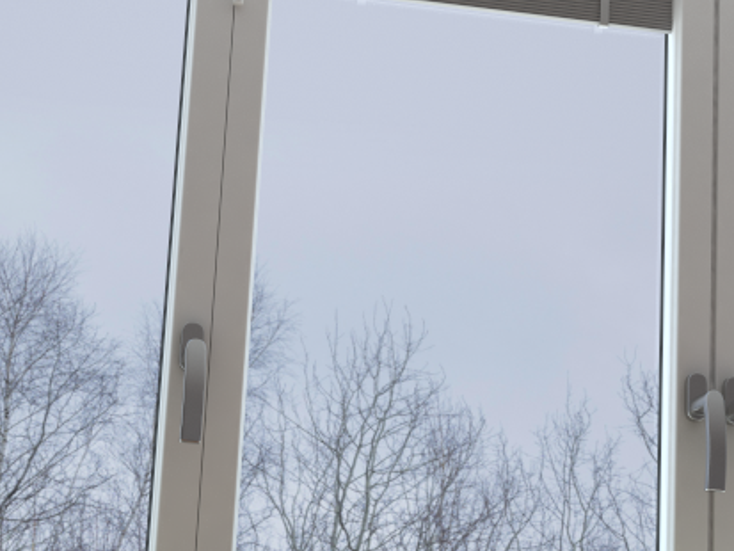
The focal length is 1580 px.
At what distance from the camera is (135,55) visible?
2405 millimetres

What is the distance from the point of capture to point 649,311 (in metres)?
2.48

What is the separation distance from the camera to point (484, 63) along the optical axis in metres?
2.53

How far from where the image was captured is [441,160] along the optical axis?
247 cm

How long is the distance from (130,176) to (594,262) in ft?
2.36

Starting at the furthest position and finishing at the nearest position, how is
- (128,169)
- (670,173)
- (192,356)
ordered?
(670,173) > (128,169) > (192,356)

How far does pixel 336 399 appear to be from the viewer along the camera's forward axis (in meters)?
2.33

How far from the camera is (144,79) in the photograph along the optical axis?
7.87ft

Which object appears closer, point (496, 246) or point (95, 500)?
point (95, 500)

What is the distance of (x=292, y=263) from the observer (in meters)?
2.37

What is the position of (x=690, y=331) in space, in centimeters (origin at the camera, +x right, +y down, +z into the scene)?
(48, 9, 244)

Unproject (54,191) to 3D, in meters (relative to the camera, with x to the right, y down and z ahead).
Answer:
(-0.46, -0.13, 2.32)

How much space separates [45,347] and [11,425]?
0.41ft

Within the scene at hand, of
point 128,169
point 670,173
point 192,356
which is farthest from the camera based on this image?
point 670,173

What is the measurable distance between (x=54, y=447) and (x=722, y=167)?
111cm

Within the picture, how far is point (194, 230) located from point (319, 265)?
20cm

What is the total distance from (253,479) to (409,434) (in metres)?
0.24

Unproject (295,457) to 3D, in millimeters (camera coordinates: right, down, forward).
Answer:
(-102, 264, 2288)

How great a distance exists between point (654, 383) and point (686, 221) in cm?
25

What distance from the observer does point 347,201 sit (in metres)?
2.42

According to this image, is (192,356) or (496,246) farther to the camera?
(496,246)

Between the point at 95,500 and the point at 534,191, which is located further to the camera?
the point at 534,191

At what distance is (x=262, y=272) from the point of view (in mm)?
2354
